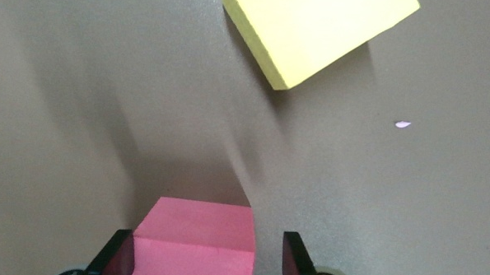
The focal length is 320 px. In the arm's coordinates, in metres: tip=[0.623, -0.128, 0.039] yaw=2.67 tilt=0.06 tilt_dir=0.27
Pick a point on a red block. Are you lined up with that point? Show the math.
Red block: pixel (194, 260)
Going straight down, the gripper lands at: (209, 253)
Gap right in the picture ≈ -0.004 m
Gap up in the picture ≈ 0.006 m, after correcting for the viewing angle (in raw pixels, the point is below the landing spot)
Picture right, in the arm's axes = (cos(yaw), sin(yaw)) = (cos(2.67), sin(2.67)) = (-0.891, 0.454)
Picture up, in the arm's axes = (-sin(yaw), cos(yaw)) = (-0.454, -0.891)
Move = gap right * picture right + gap up * picture up = -0.004 * (-0.891, 0.454) + 0.006 * (-0.454, -0.891) = (0.001, -0.007) m
Target = tip + move = (0.623, -0.128) + (0.001, -0.007) = (0.624, -0.135) m
Distance to move = sqrt(0.001^2 + (-0.007)^2) = 0.007 m
Lined up (within 0.02 m)? 0.007 < 0.02, so yes
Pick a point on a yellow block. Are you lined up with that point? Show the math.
Yellow block: pixel (315, 4)
Going straight down, the gripper lands at: (209, 253)
Gap right in the picture ≈ 0.049 m
Gap up in the picture ≈ 0.117 m
Picture right, in the arm's axes = (cos(yaw), sin(yaw)) = (cos(2.67), sin(2.67)) = (-0.891, 0.454)
Picture up, in the arm's axes = (-sin(yaw), cos(yaw)) = (-0.454, -0.891)
Move = gap right * picture right + gap up * picture up = 0.049 * (-0.891, 0.454) + 0.117 * (-0.454, -0.891) = (-0.097, -0.082) m
Target = tip + move = (0.623, -0.128) + (-0.097, -0.082) = (0.526, -0.210) m
Distance to move = sqrt((-0.097)^2 + (-0.082)^2) = 0.127 m
Lined up (within 0.02 m)? 0.127 >= 0.02, so no
